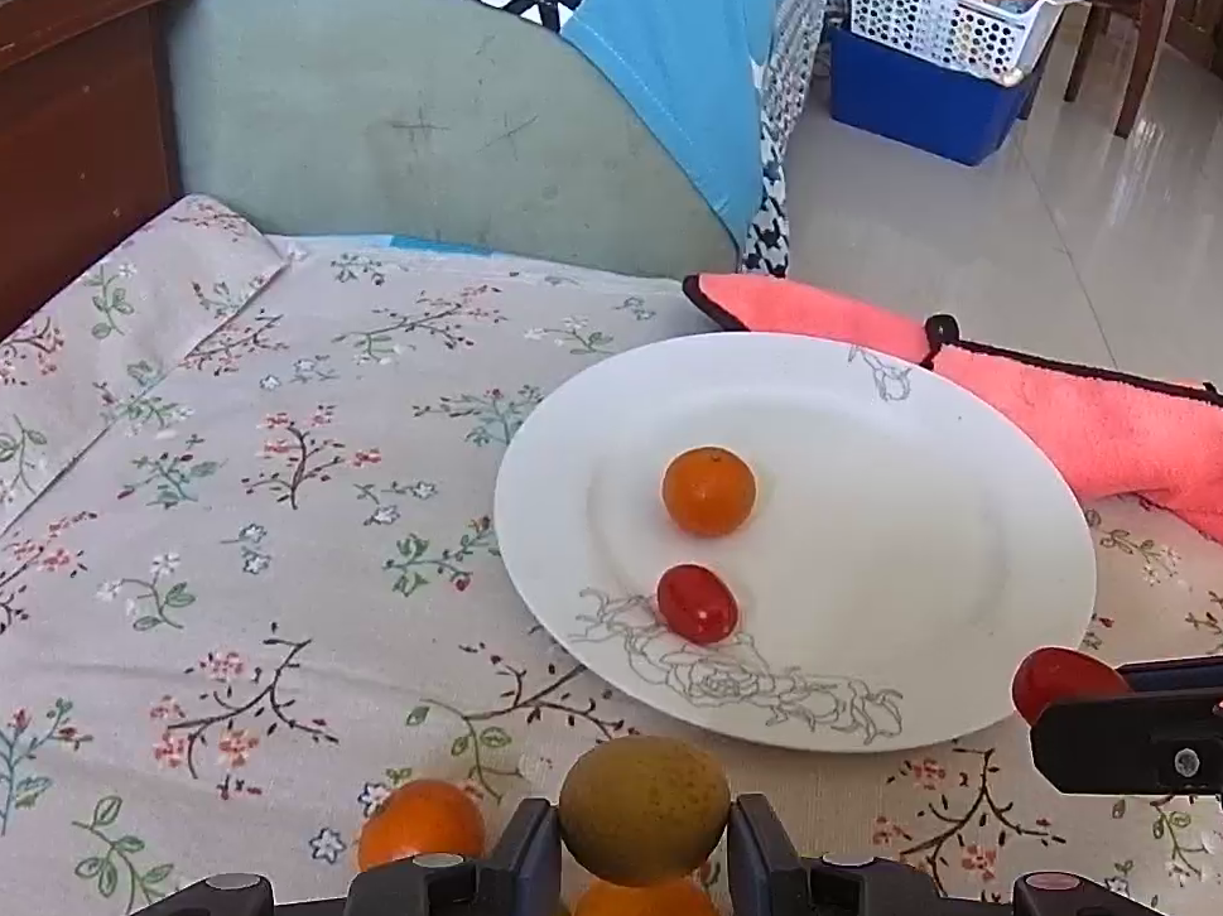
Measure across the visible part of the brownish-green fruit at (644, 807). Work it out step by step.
Physical size ≈ 2.5 cm
Opposite edges: (644, 737), (644, 886)
Size in pixels = 886 − 737 = 149 px
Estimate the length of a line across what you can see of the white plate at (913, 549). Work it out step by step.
Physical size ≈ 20.3 cm
Opposite edges: (497, 487), (1093, 596)
Size in pixels = √((1093 − 497)² + (596 − 487)²) = 606 px
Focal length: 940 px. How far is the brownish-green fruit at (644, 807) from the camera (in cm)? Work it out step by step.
Distance = focal length × physical size / size in pixels = 940 × 2.5 / 149 = 15.8 cm
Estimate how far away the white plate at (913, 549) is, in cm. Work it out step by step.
Distance = focal length × physical size / size in pixels = 940 × 20.3 / 606 = 31.5 cm
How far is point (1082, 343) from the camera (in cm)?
117.2
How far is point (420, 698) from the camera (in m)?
0.259
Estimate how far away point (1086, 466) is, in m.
0.344
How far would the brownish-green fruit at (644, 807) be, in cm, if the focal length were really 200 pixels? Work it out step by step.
Distance = focal length × physical size / size in pixels = 200 × 2.5 / 149 = 3.4 cm
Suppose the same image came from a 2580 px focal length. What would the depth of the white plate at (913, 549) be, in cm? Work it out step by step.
Distance = focal length × physical size / size in pixels = 2580 × 20.3 / 606 = 86.4 cm
